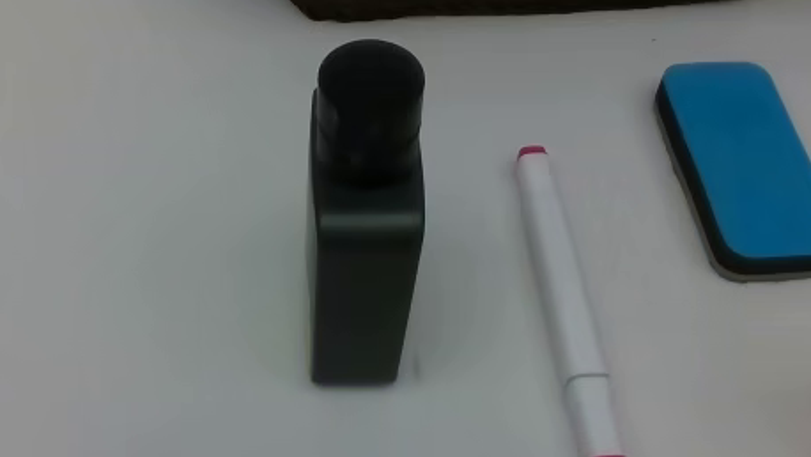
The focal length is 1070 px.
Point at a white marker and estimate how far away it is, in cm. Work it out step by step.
Position in the image: (563, 309)
Opposite edges: (547, 320), (591, 310)
Apparent size = √((591 − 547)² + (320 − 310)²) = 45 px
Real size ≈ 1.7 cm
Distance from the camera = focal length × real size ÷ apparent size = 1070 × 1.7 ÷ 45 = 40.4 cm
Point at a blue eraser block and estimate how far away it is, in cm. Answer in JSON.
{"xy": [749, 163], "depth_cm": 46.2}
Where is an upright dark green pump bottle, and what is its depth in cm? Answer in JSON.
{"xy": [369, 232], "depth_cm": 33.2}
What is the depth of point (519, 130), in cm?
49.5
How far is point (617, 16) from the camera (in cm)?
53.9
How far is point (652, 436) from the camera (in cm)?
40.6
